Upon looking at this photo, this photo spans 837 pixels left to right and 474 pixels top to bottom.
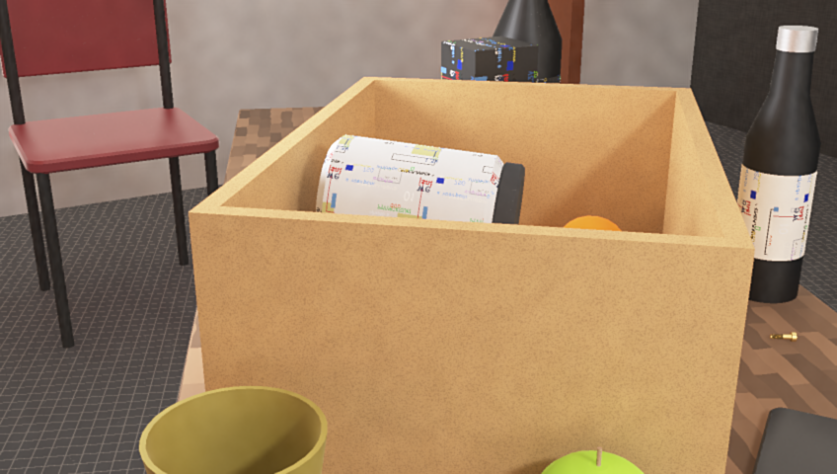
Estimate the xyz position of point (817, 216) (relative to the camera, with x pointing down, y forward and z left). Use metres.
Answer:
(-0.067, 3.067, -1.322)

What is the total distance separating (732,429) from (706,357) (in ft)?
0.52

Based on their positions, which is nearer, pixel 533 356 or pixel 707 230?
pixel 533 356

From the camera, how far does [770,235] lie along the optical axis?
78.3 centimetres

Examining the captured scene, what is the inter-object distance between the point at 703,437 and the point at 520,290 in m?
0.13

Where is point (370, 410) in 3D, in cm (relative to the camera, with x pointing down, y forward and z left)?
(10.0, 53.6, 2.8)

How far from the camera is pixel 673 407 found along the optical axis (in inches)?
19.61

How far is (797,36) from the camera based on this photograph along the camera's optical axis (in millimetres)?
739

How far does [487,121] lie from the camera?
33.85 inches

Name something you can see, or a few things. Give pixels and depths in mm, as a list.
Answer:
- bottle [782,170]: 763 mm

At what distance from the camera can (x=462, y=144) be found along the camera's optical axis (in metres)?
0.87

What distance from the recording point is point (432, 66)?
12.087ft

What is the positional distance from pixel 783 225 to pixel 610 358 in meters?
0.36

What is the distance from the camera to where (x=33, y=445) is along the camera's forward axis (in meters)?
1.81

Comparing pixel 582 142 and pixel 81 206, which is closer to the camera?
pixel 582 142

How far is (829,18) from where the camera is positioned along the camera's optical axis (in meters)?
3.65

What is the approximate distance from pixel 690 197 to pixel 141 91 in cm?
280.9

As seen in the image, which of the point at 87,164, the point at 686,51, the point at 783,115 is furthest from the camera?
the point at 686,51
